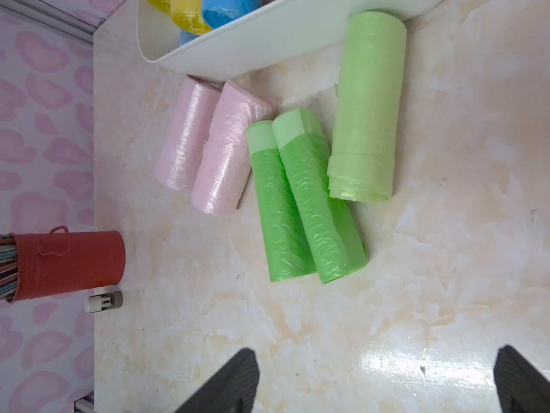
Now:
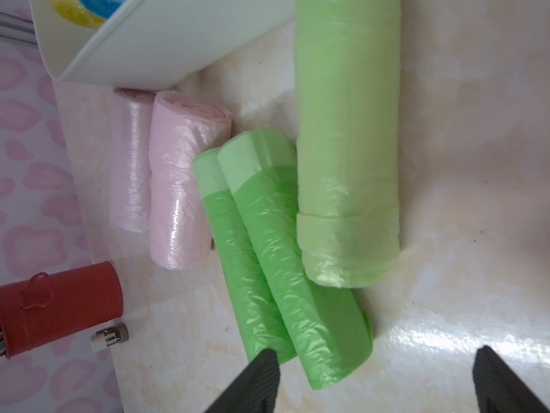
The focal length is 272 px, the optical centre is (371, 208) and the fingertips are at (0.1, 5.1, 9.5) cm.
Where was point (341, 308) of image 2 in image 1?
[349, 230]
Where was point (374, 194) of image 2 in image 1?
[382, 145]
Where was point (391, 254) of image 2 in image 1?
[388, 187]
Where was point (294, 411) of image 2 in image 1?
[292, 338]
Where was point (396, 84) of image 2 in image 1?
[400, 85]
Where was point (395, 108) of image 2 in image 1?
[398, 99]
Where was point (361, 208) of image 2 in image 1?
[374, 151]
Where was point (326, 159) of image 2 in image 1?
[356, 119]
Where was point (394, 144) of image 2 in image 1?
[396, 120]
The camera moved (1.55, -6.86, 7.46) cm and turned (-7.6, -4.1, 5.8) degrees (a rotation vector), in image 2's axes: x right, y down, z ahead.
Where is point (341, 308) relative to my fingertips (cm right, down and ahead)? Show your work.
In image 1: (349, 230)
Lens distortion: small
Without the rotation = (349, 230) rotated by (7.6, 4.1, -5.8) degrees = (369, 195)
Shift in y = 195 - 308 = -113 px
Pixels from centre = 195 - 208 = -13 px
Depth = (focal length * move down - pixels from centre * move ahead) / shift = (272 * (-6.86) - (-13) * 7.46) / (-113) = (-1865.92 - (-96.98)) / (-113) = -1768.94 / (-113) = 15.7 cm
Right of the camera: about -1.7 cm
Down from the camera: about 5.3 cm
Offset = (right, down, depth) - fingertips = (-1.7, 5.3, 15.7) - (0.1, 5.1, 9.5) = (-1.8, 0.2, 6.2) cm
Between the fingers? no
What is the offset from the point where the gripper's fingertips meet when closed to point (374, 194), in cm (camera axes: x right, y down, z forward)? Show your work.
In image 1: (382, 145)
Lens distortion: small
Without the rotation = (382, 145) rotated by (7.6, 4.1, -5.8) degrees = (394, 103)
Shift in y = 103 - 194 = -91 px
Pixels from centre = 103 - 208 = -105 px
Depth = (focal length * move down - pixels from centre * move ahead) / shift = (272 * (-6.86) - (-105) * 7.46) / (-91) = (-1865.92 - (-783.3)) / (-91) = -1082.62 / (-91) = 11.9 cm
Right of the camera = (x - centre x) * depth / focal length = (374 - 371) * 11.9 / 272 = 0.1 cm
Down from the camera = (y - centre y) * depth / focal length = (194 - 208) * 11.9 / 272 = -0.6 cm
Offset = (right, down, depth) - fingertips = (0.1, -0.6, 11.9) - (0.1, 5.1, 9.5) = (0.0, -5.7, 2.4) cm
Between the fingers? no
